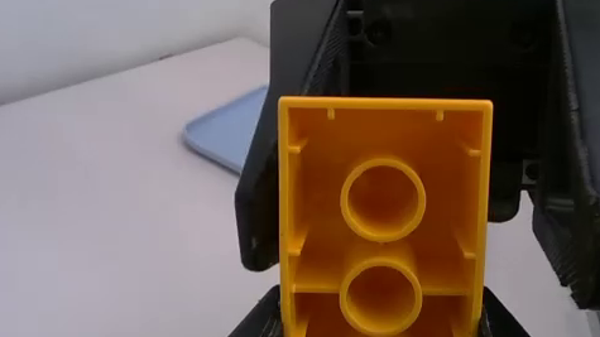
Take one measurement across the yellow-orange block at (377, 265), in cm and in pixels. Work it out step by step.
Physical span ≈ 3.2 cm
Edges: (281, 265), (483, 265)
Apparent span = 483 - 281 = 202 px
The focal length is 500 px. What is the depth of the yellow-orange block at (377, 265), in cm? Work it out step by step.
Depth = focal length * physical span / apparent span = 500 * 3.2 / 202 = 7.9 cm
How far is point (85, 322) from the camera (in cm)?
33.1
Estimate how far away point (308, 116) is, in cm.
8.0
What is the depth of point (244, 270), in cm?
43.2
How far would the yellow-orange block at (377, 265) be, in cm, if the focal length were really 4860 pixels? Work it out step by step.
Depth = focal length * physical span / apparent span = 4860 * 3.2 / 202 = 77.0 cm
